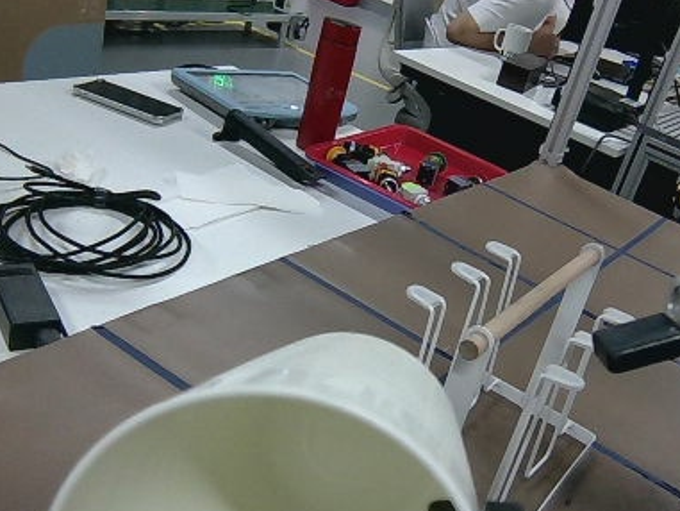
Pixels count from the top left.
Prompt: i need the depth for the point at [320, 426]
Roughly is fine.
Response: ~21 centimeters

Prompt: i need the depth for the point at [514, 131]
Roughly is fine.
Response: ~211 centimeters

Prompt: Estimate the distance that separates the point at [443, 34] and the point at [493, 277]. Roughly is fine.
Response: ~180 centimeters

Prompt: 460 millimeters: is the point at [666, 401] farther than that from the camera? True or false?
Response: true

